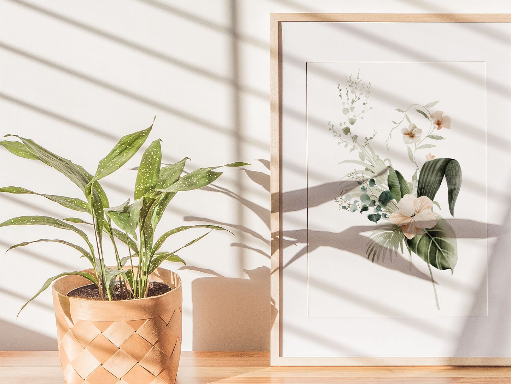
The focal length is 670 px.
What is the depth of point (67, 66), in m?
1.031
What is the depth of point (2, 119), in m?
1.040
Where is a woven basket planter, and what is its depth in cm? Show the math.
Pixel: (118, 338)
Edges: (58, 339), (180, 336)
Size in pixels = √((180 − 58)² + (339 − 336)²) = 122 px
Actual size ≈ 16.2 cm
Depth = focal length × actual size / size in pixels = 670 × 16.2 / 122 = 89.0 cm
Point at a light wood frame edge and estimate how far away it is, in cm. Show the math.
Pixel: (278, 185)
Edges: (382, 15), (388, 364)
Size in pixels = √((388 − 382)² + (364 − 15)²) = 349 px
Actual size ≈ 51.6 cm
Depth = focal length × actual size / size in pixels = 670 × 51.6 / 349 = 99.1 cm
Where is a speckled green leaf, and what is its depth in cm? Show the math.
Pixel: (60, 241)
Edges: (9, 246), (92, 255)
Size in pixels = √((92 − 9)² + (255 − 246)²) = 83 px
Actual size ≈ 11.2 cm
Depth = focal length × actual size / size in pixels = 670 × 11.2 / 83 = 90.4 cm
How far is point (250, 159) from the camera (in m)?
1.037
